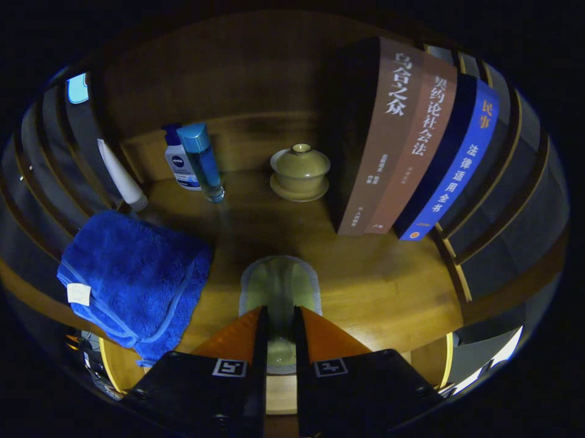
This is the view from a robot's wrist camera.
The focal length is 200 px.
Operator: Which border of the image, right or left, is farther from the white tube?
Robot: right
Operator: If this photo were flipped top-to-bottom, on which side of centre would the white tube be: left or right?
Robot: left
